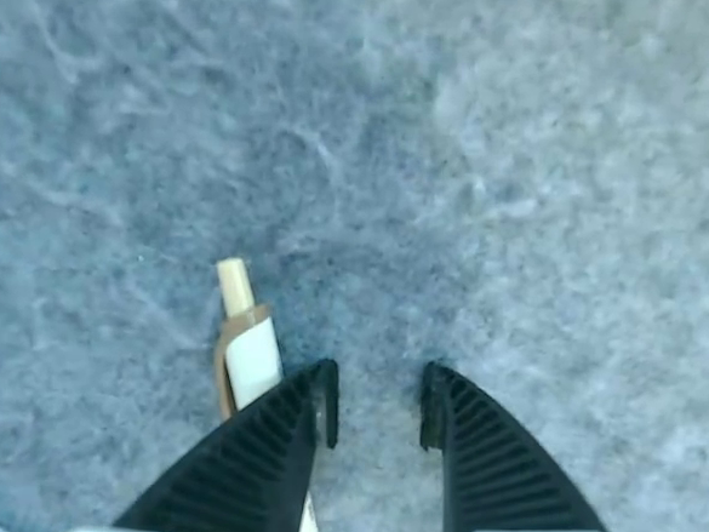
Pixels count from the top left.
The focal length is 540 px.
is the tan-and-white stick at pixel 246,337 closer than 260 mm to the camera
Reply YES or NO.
YES

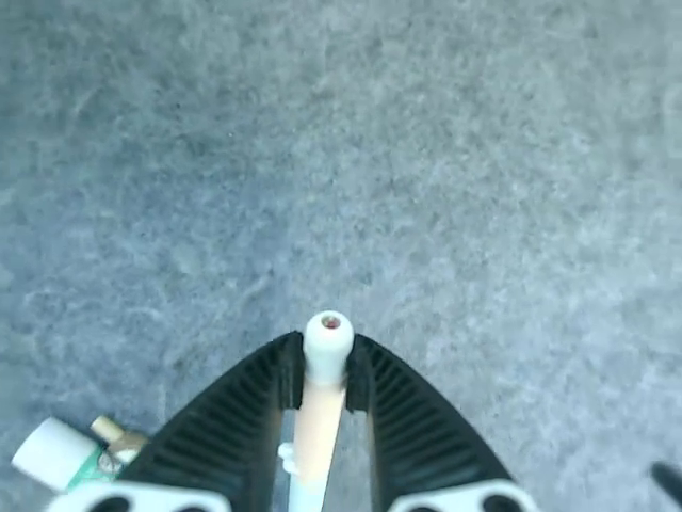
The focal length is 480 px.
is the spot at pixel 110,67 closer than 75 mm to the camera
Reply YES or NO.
NO

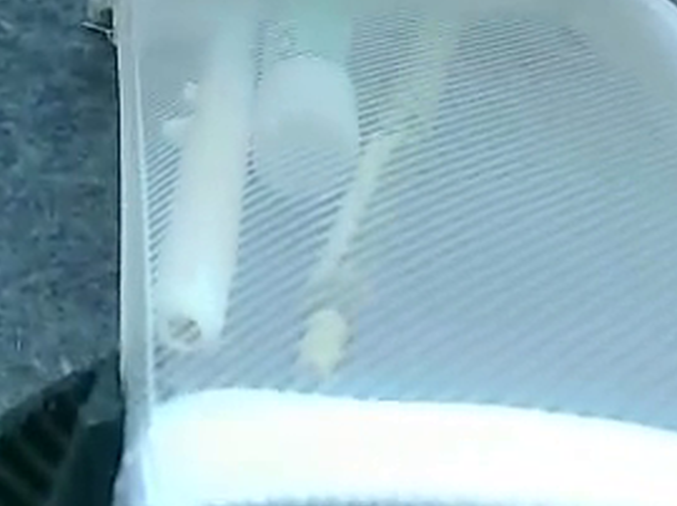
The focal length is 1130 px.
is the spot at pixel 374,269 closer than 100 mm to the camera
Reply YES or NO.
NO

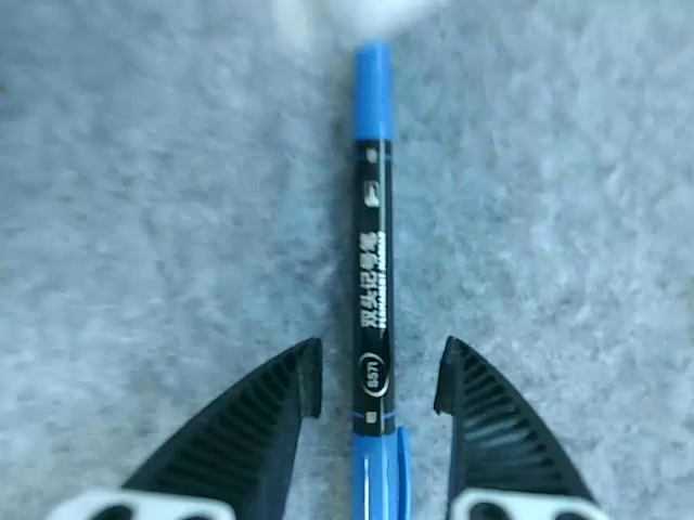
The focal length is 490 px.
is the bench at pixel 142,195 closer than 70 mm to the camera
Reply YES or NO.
NO

